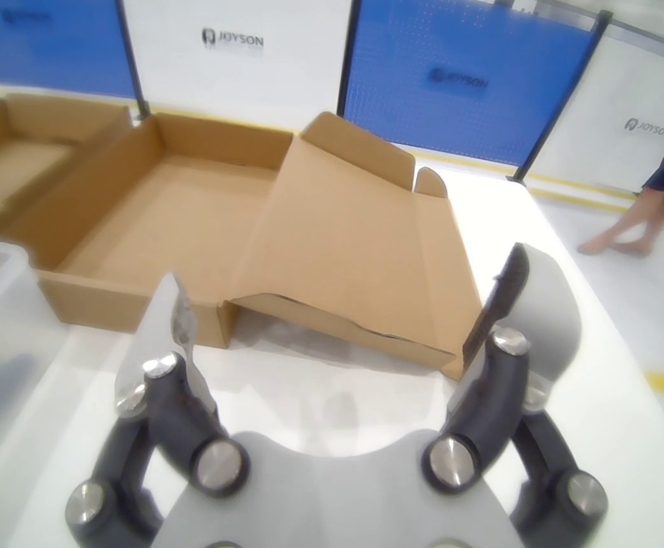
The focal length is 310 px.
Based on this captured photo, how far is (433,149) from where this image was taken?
234.1cm

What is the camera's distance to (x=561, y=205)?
233.5cm

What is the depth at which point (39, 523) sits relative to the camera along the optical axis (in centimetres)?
19.1

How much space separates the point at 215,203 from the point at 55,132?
30.5 centimetres

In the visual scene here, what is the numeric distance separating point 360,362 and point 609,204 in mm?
3341

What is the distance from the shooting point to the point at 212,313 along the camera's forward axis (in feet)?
0.813

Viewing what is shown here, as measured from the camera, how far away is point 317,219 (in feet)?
1.138

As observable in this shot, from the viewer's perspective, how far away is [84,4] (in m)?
1.792

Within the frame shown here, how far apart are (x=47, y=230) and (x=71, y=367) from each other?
149mm

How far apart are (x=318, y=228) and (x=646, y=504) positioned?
0.397 m

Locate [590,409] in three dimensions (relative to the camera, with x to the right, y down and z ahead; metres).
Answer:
(0.258, 0.137, 0.290)

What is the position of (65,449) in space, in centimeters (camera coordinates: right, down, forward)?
(-19.6, 12.9, 22.2)

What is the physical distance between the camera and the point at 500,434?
6.0cm

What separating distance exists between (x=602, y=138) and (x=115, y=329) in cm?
319.9

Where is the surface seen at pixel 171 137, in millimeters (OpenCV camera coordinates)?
(-254, -213, 470)

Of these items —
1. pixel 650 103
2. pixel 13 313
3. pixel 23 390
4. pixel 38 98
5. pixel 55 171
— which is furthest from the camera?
pixel 650 103

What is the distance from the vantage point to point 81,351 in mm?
270

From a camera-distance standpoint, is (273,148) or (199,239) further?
(273,148)

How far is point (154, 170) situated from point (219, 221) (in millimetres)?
159

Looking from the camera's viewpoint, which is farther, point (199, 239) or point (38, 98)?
point (38, 98)

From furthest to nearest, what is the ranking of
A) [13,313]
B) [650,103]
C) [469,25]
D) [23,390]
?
[650,103], [469,25], [23,390], [13,313]

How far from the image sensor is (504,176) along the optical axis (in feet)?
7.969

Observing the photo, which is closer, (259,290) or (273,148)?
(259,290)
